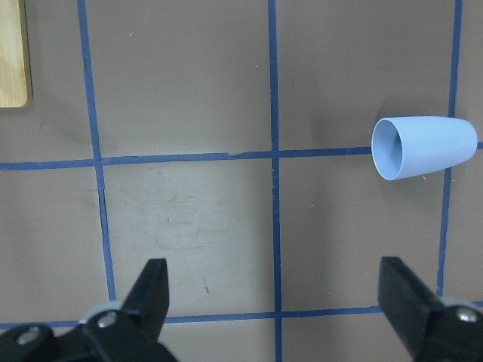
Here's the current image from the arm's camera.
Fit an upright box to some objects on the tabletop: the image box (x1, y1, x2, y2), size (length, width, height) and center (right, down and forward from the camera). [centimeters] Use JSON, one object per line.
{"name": "light blue cup", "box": [371, 116, 478, 180], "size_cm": [11.2, 7.5, 7.8], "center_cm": [22.8, -4.3, 43.9]}

